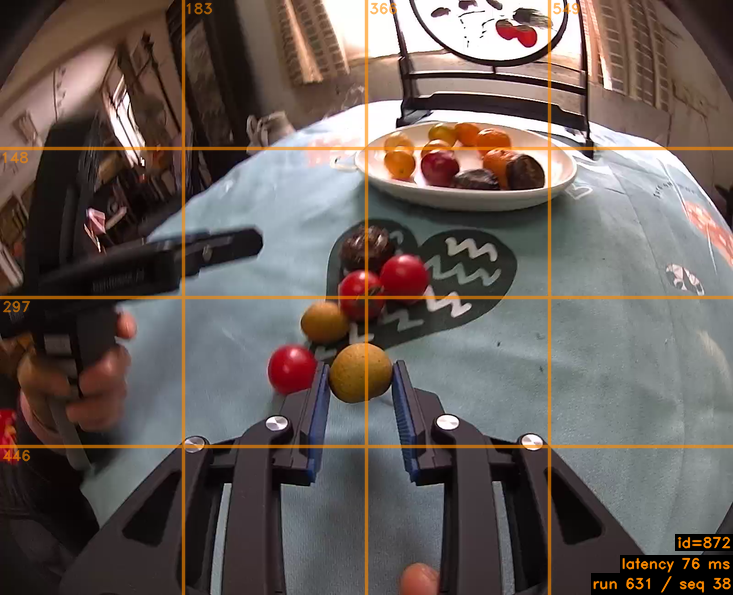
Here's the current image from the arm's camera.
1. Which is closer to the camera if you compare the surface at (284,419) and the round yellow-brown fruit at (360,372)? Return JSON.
{"answer": "surface at (284,419)"}
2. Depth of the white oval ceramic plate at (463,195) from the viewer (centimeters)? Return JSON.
{"answer_cm": 19.3}
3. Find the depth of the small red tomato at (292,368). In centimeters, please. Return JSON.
{"answer_cm": 14.0}
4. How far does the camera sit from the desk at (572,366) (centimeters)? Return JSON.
{"answer_cm": 12.1}
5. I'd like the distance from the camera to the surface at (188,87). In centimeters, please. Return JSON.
{"answer_cm": 115.8}
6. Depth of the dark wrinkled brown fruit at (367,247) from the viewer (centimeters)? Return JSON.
{"answer_cm": 19.9}
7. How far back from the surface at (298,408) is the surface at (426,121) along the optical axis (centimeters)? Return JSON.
{"answer_cm": 37.4}
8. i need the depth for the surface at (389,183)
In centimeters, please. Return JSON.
{"answer_cm": 22.5}
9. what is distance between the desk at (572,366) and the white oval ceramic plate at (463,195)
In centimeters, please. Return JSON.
{"answer_cm": 14.2}
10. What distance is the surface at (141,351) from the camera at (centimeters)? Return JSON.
{"answer_cm": 20.3}
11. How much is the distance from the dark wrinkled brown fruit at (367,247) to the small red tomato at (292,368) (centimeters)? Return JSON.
{"answer_cm": 10.2}
